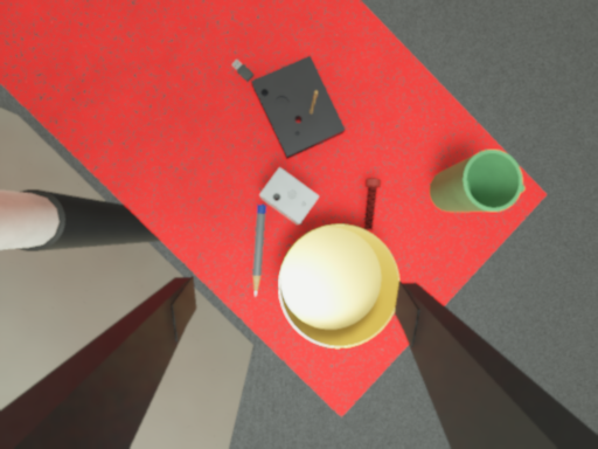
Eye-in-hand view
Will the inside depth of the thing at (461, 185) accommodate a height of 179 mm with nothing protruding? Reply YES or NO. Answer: NO
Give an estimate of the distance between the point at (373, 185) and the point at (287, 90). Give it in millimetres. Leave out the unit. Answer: 196
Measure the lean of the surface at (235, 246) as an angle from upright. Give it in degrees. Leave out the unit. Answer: 90
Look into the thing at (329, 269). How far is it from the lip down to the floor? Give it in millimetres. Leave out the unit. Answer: 64
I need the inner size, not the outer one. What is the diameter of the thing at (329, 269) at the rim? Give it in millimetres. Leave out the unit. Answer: 162
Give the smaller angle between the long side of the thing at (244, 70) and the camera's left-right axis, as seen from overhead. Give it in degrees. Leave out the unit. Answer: 43
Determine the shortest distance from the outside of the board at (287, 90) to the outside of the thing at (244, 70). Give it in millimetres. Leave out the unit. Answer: 9
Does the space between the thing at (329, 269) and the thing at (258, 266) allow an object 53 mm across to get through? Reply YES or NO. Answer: NO
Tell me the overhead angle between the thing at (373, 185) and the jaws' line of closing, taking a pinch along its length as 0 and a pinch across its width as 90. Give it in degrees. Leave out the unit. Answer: 85
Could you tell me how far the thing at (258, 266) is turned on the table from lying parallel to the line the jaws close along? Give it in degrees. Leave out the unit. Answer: 88
